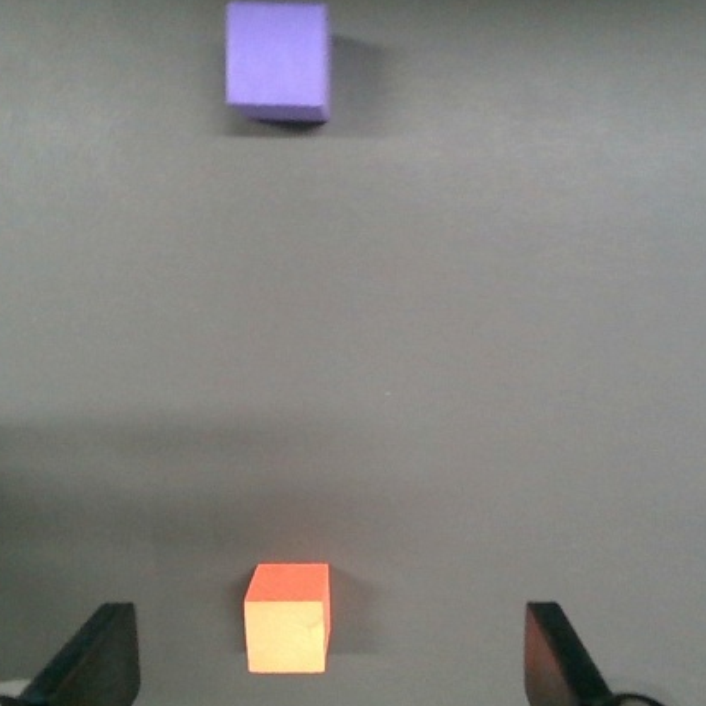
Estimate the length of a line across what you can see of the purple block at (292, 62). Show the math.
Real size ≈ 6.6 cm
Edge pixels: (226, 62), (329, 62)
Apparent size = 329 - 226 = 103 px
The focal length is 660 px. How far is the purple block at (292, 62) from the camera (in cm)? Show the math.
Depth = focal length * real size / apparent size = 660 * 6.6 / 103 = 42.3 cm
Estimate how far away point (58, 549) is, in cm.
56.4
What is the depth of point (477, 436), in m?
0.532
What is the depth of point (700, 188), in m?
0.485
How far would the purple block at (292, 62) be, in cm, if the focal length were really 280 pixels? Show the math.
Depth = focal length * real size / apparent size = 280 * 6.6 / 103 = 17.9 cm
